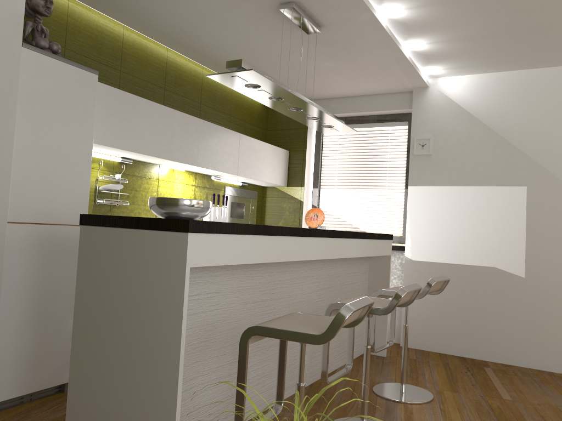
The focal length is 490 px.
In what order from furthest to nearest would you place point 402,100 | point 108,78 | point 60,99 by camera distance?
1. point 402,100
2. point 108,78
3. point 60,99

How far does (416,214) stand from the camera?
196 inches

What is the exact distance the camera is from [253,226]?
2407 mm

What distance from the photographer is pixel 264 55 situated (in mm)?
4355

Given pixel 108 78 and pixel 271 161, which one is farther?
pixel 271 161

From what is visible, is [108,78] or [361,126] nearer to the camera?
[108,78]

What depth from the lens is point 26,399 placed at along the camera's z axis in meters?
2.89

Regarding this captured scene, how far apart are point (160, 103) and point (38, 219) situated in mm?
1857

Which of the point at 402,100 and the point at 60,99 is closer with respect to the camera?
the point at 60,99

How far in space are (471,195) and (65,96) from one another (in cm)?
366

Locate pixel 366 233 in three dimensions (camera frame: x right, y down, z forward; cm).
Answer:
(68, 18, 389)

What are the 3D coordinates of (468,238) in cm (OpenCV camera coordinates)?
(182, 27, 471)

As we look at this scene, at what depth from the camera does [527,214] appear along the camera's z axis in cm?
448

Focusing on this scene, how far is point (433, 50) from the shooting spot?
4.24m

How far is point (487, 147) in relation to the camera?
15.4ft

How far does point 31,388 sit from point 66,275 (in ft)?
2.23

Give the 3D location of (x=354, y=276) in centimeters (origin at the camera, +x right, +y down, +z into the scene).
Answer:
(65, 58, 429)

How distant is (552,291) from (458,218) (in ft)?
3.39

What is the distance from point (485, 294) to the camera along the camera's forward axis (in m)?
4.61

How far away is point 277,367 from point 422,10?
8.88 feet

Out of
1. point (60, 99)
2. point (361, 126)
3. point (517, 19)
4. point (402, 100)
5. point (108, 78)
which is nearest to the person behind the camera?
point (60, 99)

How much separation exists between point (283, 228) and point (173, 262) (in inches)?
32.2

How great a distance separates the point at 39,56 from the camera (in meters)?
2.84
